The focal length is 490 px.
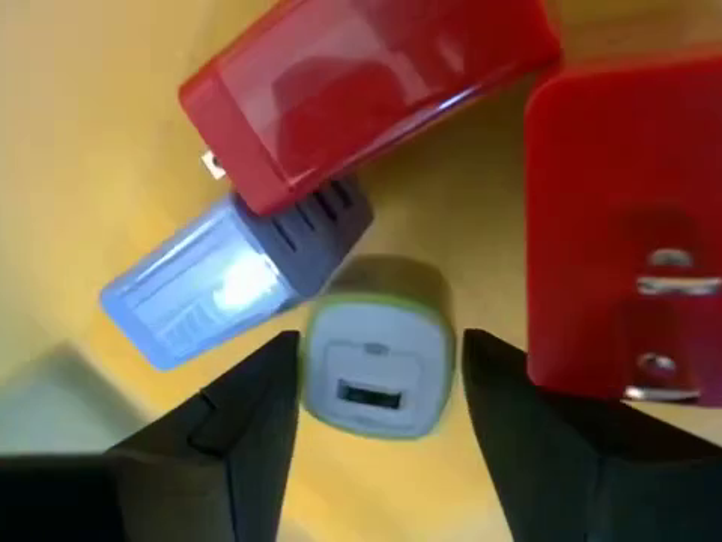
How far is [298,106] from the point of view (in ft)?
0.25

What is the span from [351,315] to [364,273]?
1.1 cm

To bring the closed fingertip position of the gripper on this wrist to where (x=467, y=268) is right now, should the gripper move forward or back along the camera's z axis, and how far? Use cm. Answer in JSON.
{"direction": "forward", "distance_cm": 2.6}

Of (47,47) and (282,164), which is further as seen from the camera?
(47,47)

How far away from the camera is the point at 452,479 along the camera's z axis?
0.18 m

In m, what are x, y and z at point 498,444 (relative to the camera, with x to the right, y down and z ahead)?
(0.024, 0.031, 0.088)

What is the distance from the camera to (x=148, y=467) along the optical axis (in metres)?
0.04

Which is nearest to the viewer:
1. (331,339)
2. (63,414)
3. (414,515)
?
(331,339)

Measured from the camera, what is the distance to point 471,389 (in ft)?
0.33

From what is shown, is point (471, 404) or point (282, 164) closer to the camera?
point (282, 164)

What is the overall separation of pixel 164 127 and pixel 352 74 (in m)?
0.10

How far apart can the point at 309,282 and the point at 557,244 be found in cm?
4.6

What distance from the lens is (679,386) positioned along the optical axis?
2.75 inches

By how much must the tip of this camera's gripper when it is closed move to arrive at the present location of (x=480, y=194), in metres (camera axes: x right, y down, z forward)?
(0.024, -0.037, 0.014)

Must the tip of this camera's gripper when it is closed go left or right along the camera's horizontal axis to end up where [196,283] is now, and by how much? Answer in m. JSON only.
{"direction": "left", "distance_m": 0.039}

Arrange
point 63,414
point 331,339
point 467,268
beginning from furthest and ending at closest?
point 63,414, point 467,268, point 331,339

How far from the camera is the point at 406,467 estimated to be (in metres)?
0.19

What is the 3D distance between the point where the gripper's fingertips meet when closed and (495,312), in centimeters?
4.4

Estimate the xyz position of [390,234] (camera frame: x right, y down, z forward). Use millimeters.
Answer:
(8, -10, 138)

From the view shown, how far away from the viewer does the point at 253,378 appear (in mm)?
79

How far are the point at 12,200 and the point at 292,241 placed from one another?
0.16 m

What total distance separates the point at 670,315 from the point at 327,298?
0.06m

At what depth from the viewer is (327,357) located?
9.5cm

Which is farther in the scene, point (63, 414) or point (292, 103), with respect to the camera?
point (63, 414)

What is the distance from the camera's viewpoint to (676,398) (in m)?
0.07

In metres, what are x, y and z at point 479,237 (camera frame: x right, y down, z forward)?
(0.031, -0.009, 0.129)

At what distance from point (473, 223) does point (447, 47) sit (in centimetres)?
6.7
